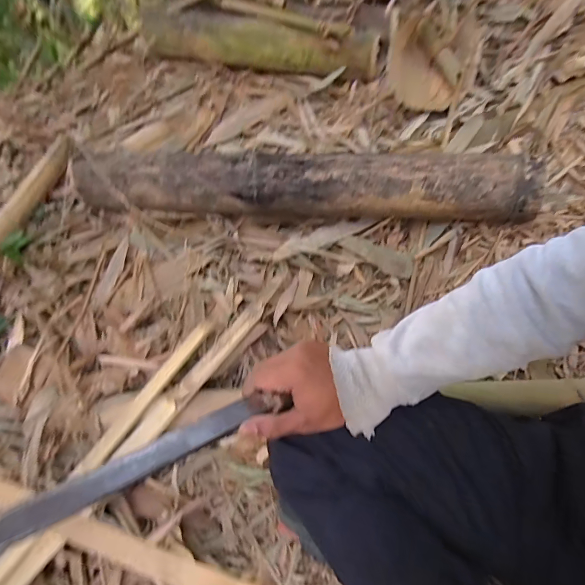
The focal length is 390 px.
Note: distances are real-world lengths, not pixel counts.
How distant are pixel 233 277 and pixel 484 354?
48.1cm

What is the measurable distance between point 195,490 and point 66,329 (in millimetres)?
382

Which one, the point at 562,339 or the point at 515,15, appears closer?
the point at 562,339

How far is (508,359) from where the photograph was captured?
13.15 inches

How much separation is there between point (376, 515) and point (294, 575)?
22.5cm

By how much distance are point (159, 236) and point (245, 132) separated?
40.3cm

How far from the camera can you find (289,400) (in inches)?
14.59

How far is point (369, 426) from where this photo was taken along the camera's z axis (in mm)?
376

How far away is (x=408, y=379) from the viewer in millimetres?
360

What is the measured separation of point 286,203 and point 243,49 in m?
0.672

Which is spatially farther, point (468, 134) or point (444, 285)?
point (468, 134)

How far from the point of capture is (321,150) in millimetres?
947

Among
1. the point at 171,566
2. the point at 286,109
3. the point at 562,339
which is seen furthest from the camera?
the point at 286,109

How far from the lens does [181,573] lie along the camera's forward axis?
11.05 inches

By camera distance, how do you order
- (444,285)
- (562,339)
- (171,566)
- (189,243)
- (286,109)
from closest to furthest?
(171,566) → (562,339) → (444,285) → (189,243) → (286,109)

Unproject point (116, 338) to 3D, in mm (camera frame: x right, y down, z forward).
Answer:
(-296, 82, 690)

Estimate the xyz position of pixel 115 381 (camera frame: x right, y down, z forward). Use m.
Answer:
(-0.286, 0.150, 0.658)

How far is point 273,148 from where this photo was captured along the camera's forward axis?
0.961 m

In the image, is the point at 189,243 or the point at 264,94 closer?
the point at 189,243

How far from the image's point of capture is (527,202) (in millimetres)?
631

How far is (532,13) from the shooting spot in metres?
1.029

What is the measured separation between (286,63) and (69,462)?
1077 mm

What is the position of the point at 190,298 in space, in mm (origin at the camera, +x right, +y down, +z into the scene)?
(-184, 14, 736)
